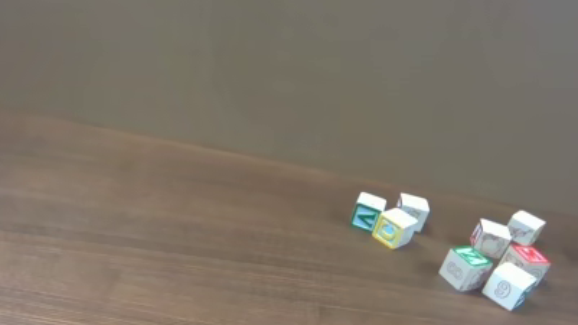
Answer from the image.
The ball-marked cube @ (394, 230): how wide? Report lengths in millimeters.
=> 39
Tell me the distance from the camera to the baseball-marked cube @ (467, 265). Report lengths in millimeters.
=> 438
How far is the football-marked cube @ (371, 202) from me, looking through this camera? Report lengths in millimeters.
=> 505
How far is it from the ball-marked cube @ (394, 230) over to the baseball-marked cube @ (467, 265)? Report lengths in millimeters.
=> 79
